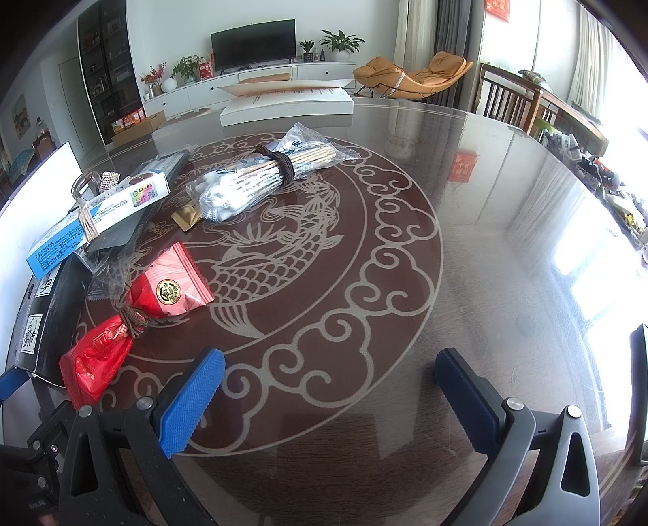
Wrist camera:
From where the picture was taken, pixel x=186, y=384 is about 7 centimeters away.
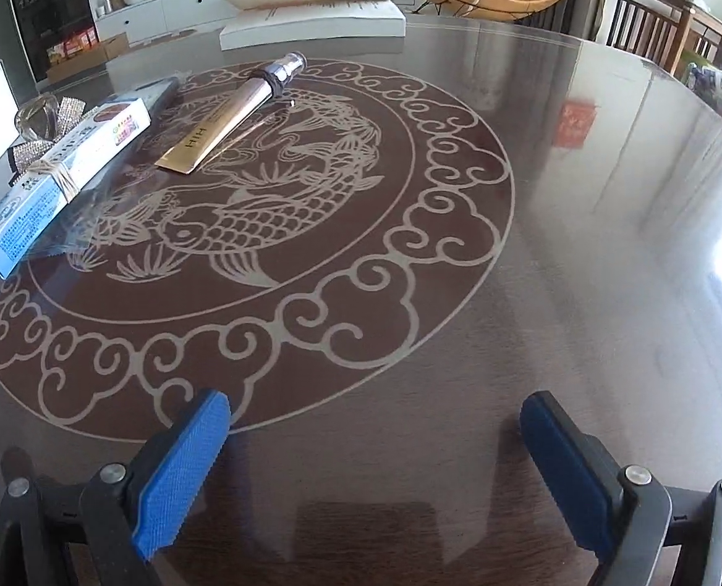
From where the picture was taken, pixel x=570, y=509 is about 7 centimeters away.
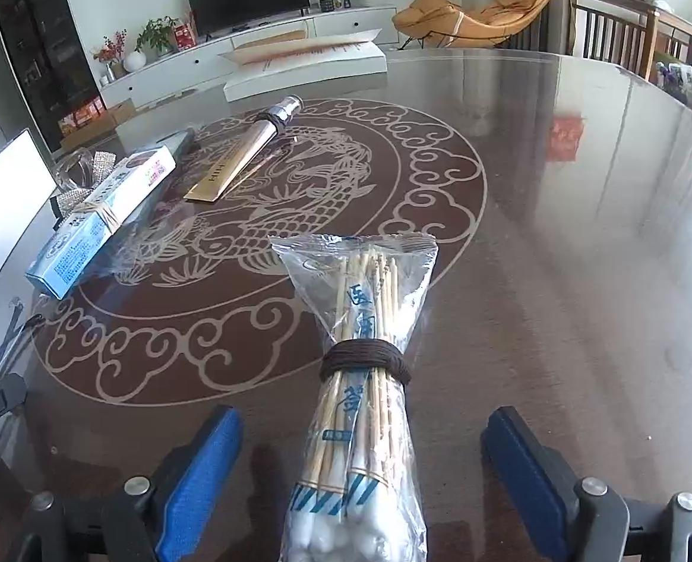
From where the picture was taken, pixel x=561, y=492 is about 6 centimeters away.
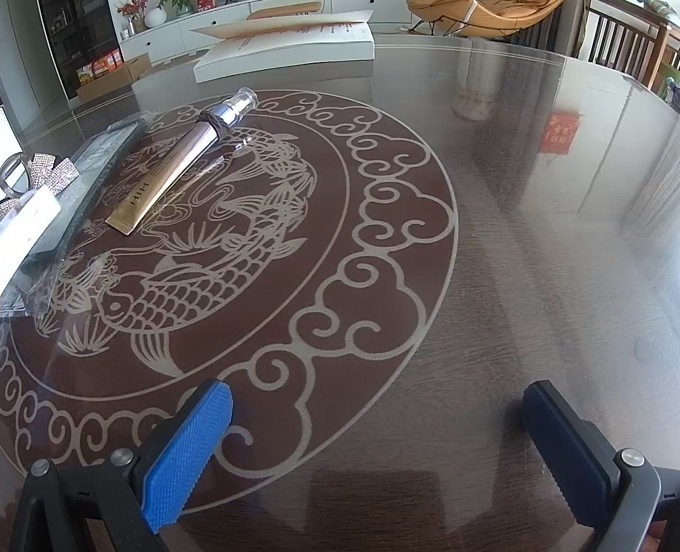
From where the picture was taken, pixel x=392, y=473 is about 10 centimeters away.
